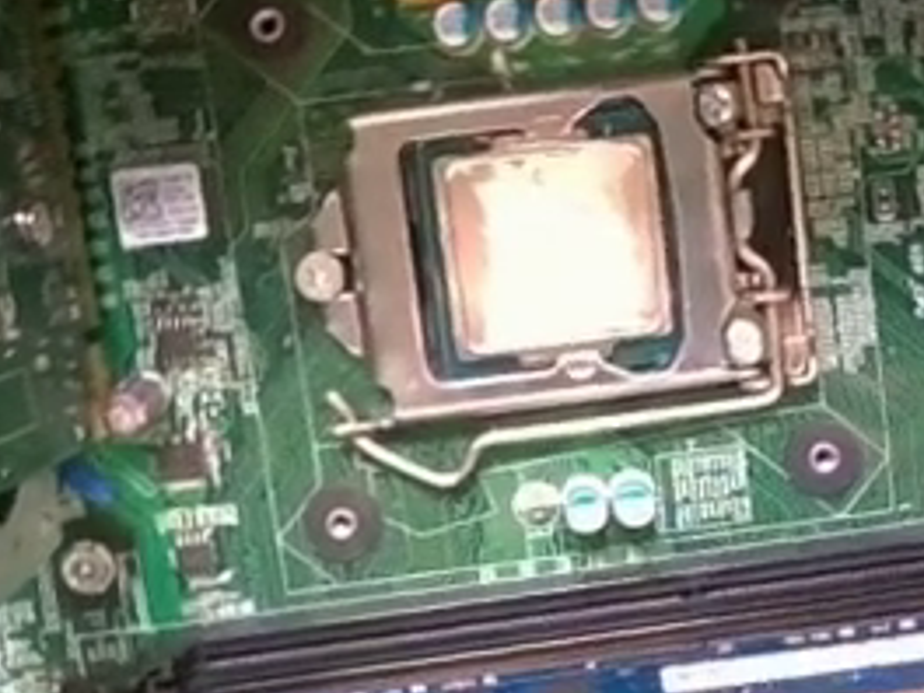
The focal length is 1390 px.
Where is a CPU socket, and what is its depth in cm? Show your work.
Position in the image: (572, 257)
Edge pixels: (322, 314), (802, 235)
Apparent size = √((802 - 322)² + (314 - 235)²) = 486 px
Actual size ≈ 7.3 cm
Distance = focal length · actual size / apparent size = 1390 · 7.3 / 486 = 20.9 cm
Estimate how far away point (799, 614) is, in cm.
21.4
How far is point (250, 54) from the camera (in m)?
0.204
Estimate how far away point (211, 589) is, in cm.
21.3
